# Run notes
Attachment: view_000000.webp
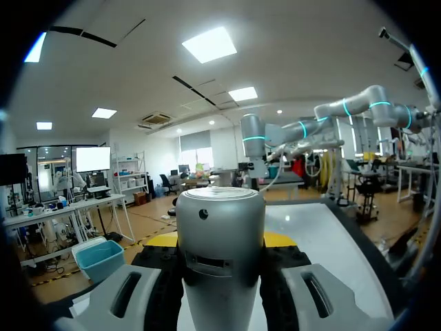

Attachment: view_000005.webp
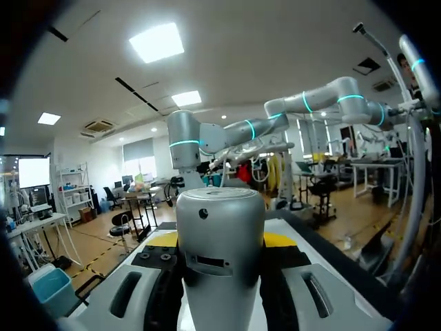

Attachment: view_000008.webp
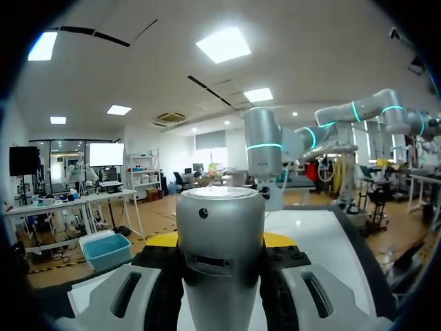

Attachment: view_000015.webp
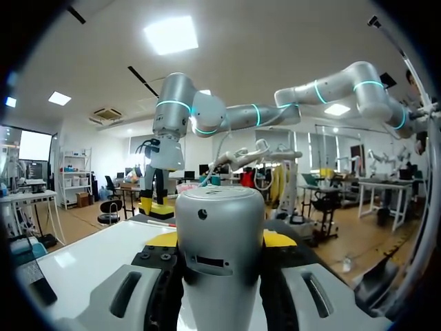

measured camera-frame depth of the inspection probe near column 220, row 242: 7 centimeters
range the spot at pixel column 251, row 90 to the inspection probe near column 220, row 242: 322 centimeters
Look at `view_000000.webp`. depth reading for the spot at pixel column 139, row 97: 246 centimeters
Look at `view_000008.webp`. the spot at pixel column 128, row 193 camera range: 165 centimeters
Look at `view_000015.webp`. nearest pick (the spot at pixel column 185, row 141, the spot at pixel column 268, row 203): the spot at pixel column 268, row 203
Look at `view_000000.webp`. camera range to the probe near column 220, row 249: 7 centimeters
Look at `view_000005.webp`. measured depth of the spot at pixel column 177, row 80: 217 centimeters
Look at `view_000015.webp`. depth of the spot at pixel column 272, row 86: 247 centimeters
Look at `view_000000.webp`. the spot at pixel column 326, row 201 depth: 65 centimeters
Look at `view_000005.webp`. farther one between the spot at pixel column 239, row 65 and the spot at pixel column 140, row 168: the spot at pixel column 140, row 168
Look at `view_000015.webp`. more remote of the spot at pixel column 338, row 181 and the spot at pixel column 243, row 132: the spot at pixel column 243, row 132
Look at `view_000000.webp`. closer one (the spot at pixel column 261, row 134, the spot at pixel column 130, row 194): the spot at pixel column 261, row 134
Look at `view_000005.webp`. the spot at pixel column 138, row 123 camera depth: 359 centimeters
